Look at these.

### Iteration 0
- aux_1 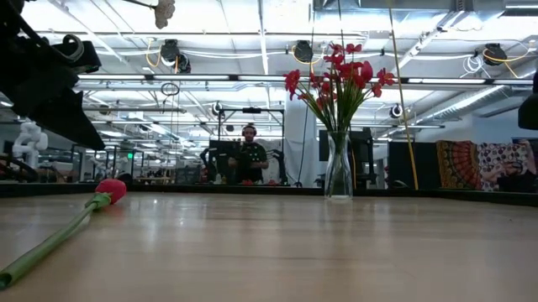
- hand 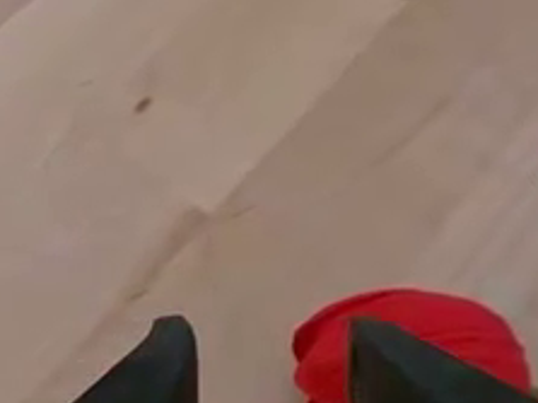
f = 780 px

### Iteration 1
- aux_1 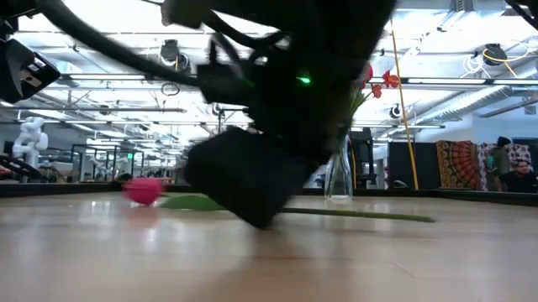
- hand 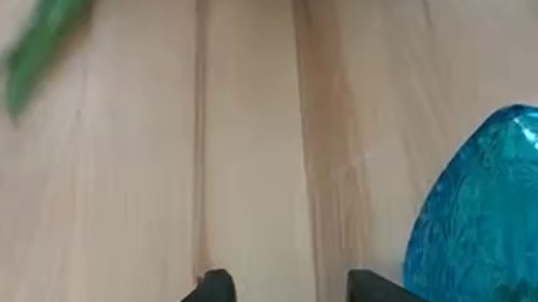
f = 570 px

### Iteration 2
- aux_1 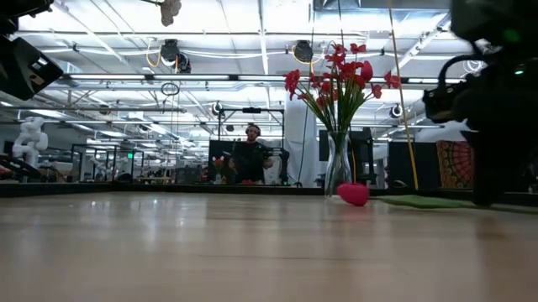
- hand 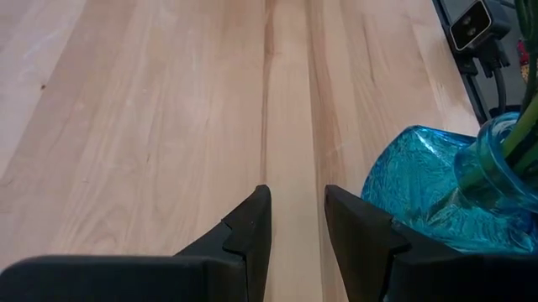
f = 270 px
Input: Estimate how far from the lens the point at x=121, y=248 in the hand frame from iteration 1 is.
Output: ~20.9 centimeters
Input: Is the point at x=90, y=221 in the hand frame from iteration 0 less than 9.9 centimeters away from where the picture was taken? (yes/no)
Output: no
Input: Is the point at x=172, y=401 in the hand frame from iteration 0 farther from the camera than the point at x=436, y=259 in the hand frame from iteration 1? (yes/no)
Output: no
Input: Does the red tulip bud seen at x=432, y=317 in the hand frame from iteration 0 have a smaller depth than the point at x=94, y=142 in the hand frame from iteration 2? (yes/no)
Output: yes
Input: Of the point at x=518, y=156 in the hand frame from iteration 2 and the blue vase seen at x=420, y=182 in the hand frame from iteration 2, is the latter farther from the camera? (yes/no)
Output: yes
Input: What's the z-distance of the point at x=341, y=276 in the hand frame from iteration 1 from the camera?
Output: ~22.3 centimeters
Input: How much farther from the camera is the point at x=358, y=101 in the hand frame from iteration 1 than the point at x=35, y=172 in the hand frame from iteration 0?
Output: 5.6 centimeters
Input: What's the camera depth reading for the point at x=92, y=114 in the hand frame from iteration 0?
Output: ~21.8 centimeters
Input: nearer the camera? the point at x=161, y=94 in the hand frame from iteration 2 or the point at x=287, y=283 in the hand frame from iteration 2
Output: the point at x=287, y=283 in the hand frame from iteration 2
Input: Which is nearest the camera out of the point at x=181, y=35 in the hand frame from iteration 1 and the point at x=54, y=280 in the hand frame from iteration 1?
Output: the point at x=54, y=280 in the hand frame from iteration 1
